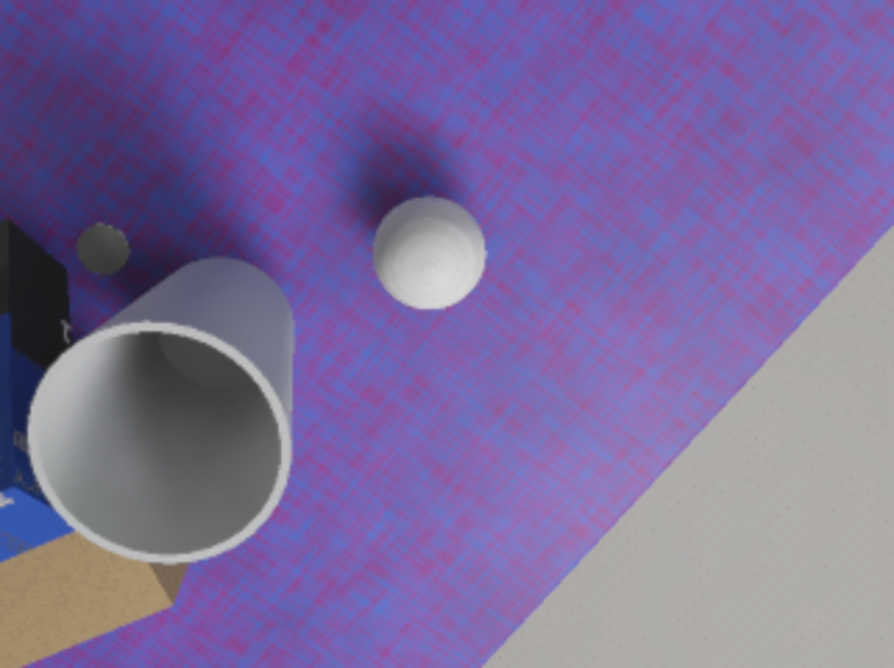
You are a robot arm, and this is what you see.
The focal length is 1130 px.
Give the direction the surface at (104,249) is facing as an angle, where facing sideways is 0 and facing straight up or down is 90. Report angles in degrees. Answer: 90°
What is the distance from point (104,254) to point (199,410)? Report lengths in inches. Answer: 2.9 inches
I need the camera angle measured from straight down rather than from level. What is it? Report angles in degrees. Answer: 21°
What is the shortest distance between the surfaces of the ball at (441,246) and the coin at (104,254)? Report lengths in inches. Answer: 4.0 inches
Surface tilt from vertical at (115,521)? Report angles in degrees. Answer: 7°
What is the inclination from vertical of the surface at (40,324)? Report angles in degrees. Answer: 0°
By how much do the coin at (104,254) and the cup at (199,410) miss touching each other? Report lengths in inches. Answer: 0.7 inches
